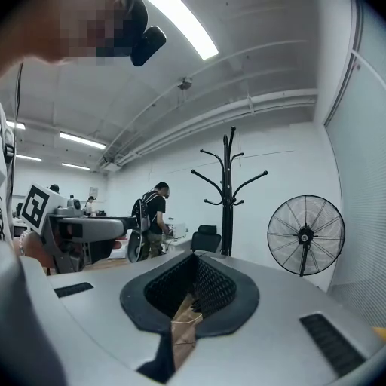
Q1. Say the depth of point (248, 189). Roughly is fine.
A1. The camera sees point (248, 189) at a depth of 1.7 m.

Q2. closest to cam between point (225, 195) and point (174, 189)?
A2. Of point (174, 189) and point (225, 195), the one nearer the lens is point (225, 195).

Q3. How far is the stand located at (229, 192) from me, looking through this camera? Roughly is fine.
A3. The stand located at (229, 192) has a depth from the camera of 0.6 m.

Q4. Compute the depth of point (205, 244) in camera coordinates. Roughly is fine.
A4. The range from the camera to point (205, 244) is 1.7 m.

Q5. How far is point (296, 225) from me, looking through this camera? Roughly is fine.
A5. The z-distance from the camera to point (296, 225) is 0.8 m.

